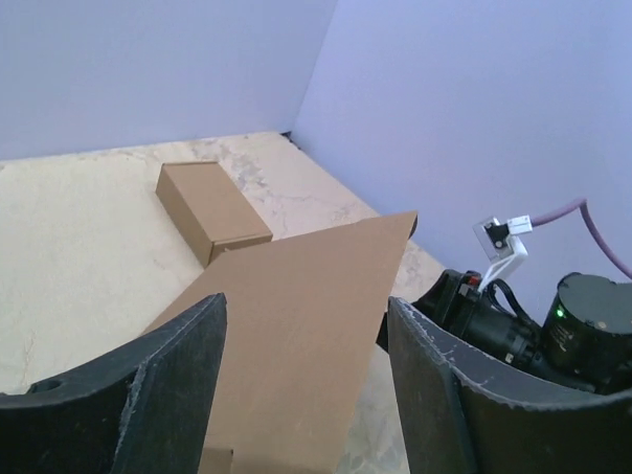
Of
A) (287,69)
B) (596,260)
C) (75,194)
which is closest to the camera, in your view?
(75,194)

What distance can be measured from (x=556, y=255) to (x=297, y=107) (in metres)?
0.626

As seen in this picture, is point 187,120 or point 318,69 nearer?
point 187,120

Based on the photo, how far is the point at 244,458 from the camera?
19.7cm

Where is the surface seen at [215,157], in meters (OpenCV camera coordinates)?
(-0.189, -0.149, 0.770)

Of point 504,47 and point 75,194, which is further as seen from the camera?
point 504,47

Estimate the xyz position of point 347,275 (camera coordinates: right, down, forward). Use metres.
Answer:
(0.024, 0.029, 0.311)

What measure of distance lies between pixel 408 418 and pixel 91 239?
51.5cm

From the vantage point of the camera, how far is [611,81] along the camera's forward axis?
0.563 metres

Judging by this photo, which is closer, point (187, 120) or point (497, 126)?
point (497, 126)

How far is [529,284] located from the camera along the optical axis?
28.05 inches

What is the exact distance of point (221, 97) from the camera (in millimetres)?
776

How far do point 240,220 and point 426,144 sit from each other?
0.406 metres

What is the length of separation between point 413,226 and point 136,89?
1.694 ft

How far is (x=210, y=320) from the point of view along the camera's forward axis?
0.418 ft

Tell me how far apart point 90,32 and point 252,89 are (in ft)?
1.059

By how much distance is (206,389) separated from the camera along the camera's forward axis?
124mm

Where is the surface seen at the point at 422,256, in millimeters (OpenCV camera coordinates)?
(199, 37, 760)

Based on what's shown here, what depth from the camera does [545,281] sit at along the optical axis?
0.694 m

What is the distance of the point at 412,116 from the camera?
77.7cm

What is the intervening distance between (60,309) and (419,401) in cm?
45.0

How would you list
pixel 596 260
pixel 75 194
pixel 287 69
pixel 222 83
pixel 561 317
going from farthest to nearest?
pixel 287 69 > pixel 222 83 > pixel 596 260 > pixel 75 194 > pixel 561 317

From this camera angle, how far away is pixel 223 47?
2.308ft
